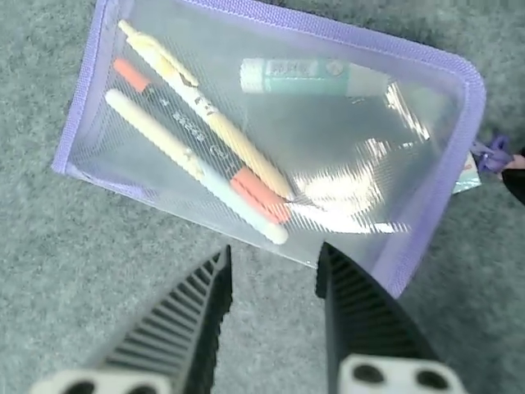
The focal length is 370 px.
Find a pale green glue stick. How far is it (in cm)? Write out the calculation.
Location: (326, 77)
Endpoints: (240, 74), (388, 79)
Apparent span = √((388 - 240)² + (79 - 74)²) = 148 px
Actual span ≈ 8.8 cm
Depth = focal length · actual span / apparent span = 370 · 8.8 / 148 = 22.0 cm
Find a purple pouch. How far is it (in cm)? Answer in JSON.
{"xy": [289, 130], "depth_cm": 22.7}
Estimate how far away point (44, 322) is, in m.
0.262
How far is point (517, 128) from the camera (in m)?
0.205
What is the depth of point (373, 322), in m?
0.090
